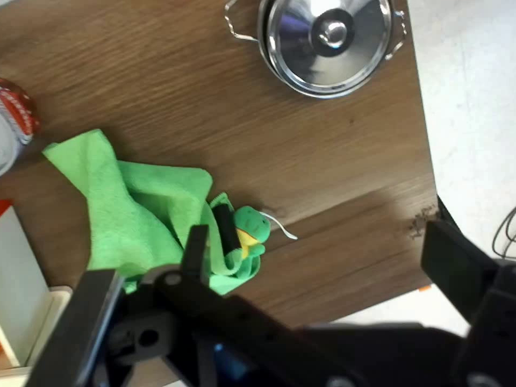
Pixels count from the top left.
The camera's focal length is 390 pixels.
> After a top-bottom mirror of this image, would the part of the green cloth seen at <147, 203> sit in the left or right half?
left
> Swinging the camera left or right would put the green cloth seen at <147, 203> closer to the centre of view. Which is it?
left
